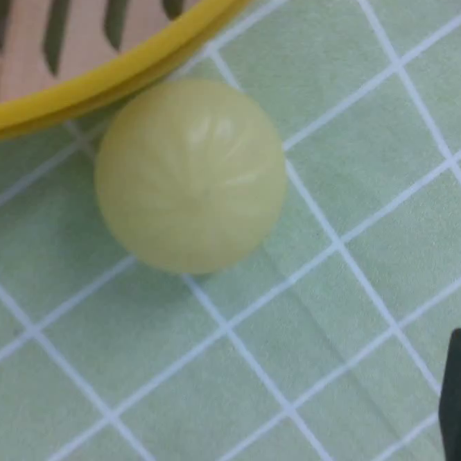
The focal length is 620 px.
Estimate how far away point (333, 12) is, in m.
0.199
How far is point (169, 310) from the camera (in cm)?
20.9
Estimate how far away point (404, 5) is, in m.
0.202
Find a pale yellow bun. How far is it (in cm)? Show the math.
Pixel: (190, 175)
Endpoints: (129, 102), (253, 250)
Size in the image = √((253 - 129)² + (250 - 102)²) = 193 px
Actual size ≈ 5.3 cm
Distance = focal length × actual size / size in the image = 620 × 5.3 / 193 = 17.0 cm
